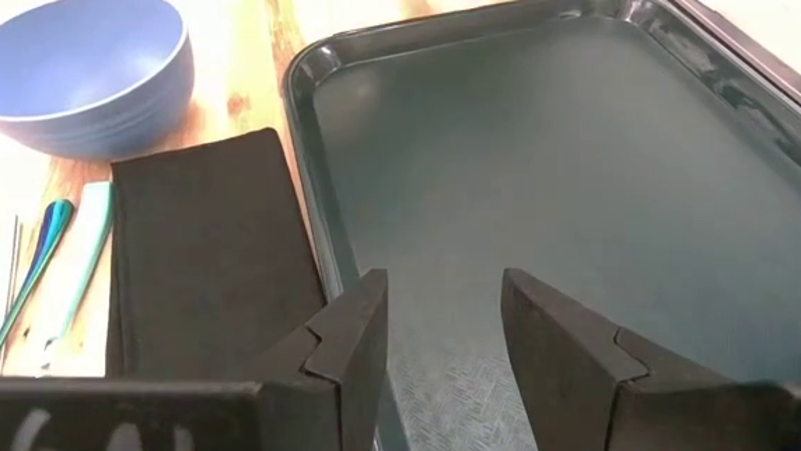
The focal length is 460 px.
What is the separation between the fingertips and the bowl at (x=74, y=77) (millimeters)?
About 396 millimeters
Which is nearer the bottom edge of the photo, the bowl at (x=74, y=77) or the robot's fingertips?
The robot's fingertips
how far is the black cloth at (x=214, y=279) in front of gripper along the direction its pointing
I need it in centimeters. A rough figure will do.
About 15 centimeters
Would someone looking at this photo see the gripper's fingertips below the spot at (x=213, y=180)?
Yes
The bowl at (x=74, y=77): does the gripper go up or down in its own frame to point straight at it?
Up
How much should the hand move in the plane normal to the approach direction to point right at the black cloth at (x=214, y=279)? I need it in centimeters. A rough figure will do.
13 centimeters left, then 8 centimeters down
